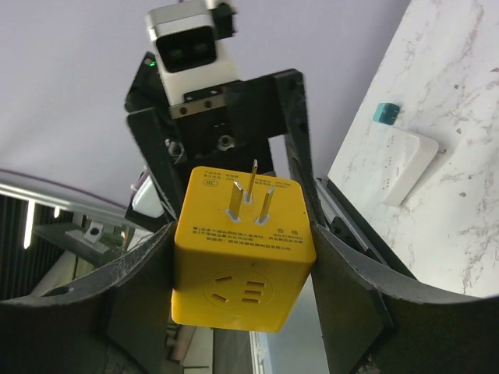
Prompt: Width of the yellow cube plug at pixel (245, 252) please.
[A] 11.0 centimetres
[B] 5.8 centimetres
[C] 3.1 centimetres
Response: [B] 5.8 centimetres

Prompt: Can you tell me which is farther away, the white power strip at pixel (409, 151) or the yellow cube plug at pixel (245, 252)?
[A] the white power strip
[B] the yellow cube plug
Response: [A] the white power strip

